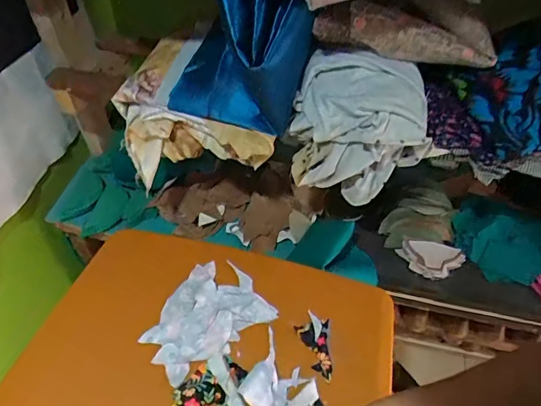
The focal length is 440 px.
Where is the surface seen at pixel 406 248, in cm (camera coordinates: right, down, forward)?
(24.0, 8.0, 76.8)

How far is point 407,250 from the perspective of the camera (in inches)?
30.23

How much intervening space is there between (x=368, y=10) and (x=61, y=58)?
57.2 centimetres

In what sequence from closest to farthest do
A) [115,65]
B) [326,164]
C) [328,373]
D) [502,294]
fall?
[328,373], [326,164], [502,294], [115,65]

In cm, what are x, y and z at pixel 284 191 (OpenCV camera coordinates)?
(2.9, -2.4, 90.2)

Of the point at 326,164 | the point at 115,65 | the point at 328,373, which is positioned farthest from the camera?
the point at 115,65

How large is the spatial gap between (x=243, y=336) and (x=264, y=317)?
4.0 centimetres

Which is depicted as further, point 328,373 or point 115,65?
point 115,65

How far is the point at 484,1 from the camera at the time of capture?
56.0 centimetres

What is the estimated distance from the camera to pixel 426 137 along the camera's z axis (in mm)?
589

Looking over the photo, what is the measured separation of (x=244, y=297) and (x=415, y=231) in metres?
0.36

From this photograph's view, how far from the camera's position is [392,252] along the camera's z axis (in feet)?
2.65

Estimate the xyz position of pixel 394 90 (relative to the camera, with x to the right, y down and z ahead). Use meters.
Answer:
(0.164, -0.149, 0.576)

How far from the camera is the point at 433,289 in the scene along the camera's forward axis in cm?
75.6

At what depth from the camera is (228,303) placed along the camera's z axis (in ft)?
2.06

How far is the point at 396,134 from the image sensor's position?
1.876 ft

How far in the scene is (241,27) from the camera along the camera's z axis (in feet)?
1.86

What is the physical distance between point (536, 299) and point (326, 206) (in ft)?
1.29

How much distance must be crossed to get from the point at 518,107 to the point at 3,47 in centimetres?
80.2

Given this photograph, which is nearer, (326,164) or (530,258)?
(326,164)

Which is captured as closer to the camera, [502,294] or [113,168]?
[502,294]

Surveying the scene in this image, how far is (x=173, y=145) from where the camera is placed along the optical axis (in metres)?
0.69

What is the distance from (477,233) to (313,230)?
29.6 cm
